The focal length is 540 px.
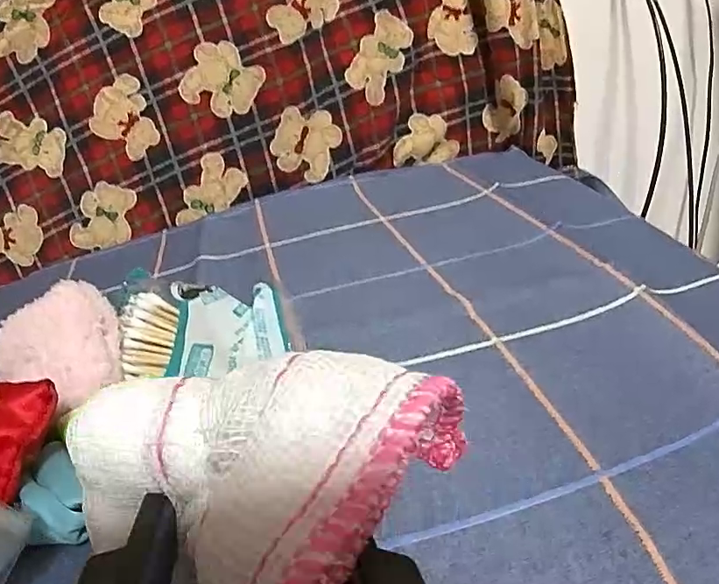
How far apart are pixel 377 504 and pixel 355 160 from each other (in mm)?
450

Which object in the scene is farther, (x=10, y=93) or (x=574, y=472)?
(x=10, y=93)

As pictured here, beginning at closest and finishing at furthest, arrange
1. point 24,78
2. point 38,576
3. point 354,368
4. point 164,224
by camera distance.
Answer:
point 354,368, point 38,576, point 24,78, point 164,224

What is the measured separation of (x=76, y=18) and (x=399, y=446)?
462 millimetres

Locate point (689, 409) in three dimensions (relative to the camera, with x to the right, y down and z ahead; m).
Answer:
(0.138, 0.041, 0.187)

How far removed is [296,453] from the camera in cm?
8.8

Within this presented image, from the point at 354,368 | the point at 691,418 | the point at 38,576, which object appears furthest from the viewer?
the point at 691,418

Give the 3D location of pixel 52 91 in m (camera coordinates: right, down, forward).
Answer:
(-0.257, -0.189, 0.397)

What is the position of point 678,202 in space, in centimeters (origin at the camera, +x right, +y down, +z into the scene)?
(41.9, -12.8, 60.7)

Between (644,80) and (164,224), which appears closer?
(164,224)

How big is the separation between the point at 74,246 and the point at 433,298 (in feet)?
1.172

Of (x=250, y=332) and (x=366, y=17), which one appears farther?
(x=366, y=17)

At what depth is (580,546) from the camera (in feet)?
0.476

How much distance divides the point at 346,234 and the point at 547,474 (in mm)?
250

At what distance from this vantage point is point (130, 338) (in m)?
0.239

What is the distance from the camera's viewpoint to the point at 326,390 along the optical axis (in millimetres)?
96

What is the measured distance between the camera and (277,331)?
0.229 m

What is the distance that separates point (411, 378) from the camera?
10.0 centimetres

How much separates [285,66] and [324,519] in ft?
1.436

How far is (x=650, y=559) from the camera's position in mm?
135

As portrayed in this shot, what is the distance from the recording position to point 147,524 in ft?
0.303

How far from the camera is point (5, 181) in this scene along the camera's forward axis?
41.4 cm
